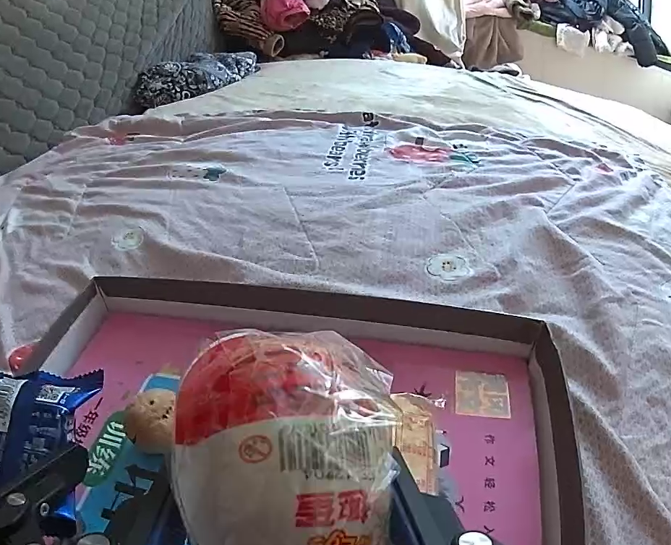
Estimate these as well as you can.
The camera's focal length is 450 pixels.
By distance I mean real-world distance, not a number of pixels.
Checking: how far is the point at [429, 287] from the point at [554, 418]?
About 12 centimeters
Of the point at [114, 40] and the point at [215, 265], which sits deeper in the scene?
The point at [114, 40]
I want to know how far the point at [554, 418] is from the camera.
About 19 centimeters
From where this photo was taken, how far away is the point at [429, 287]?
About 29 centimeters
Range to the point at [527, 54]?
About 195 centimeters
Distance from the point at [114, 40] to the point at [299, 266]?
About 87 centimeters
